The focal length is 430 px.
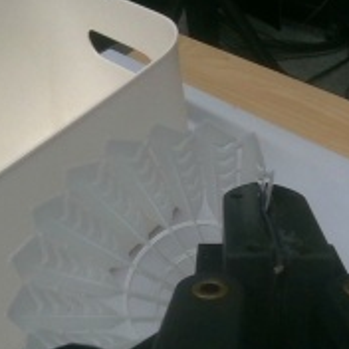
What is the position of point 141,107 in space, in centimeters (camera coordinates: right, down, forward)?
(-1.9, -3.9, 26.3)

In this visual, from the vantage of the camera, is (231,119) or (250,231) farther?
(231,119)

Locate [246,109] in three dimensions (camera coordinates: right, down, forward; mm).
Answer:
(81, -71, 477)

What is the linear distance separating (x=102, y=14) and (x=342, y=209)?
24.4cm

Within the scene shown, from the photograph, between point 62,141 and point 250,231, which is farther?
point 62,141

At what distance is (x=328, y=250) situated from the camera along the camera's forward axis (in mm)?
79

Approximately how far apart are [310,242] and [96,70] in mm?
343

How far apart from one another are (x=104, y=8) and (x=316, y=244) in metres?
0.302

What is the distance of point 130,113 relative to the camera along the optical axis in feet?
0.845

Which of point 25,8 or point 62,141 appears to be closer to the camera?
point 62,141

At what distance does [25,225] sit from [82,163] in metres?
0.045

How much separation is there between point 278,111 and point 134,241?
13.15 inches

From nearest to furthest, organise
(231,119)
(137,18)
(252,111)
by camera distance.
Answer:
(137,18) < (231,119) < (252,111)

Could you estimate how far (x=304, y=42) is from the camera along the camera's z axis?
5.298 ft

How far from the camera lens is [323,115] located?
451 millimetres

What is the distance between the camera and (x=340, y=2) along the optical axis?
4.775ft

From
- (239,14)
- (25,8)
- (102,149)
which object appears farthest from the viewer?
(239,14)

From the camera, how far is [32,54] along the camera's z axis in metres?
0.399

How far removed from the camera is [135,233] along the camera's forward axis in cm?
17.6

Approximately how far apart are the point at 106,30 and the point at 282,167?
187mm

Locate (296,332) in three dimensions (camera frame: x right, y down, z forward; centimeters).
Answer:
(2.3, 2.9, 7.7)

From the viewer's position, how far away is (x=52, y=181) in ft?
0.775

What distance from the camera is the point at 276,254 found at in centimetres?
8.1
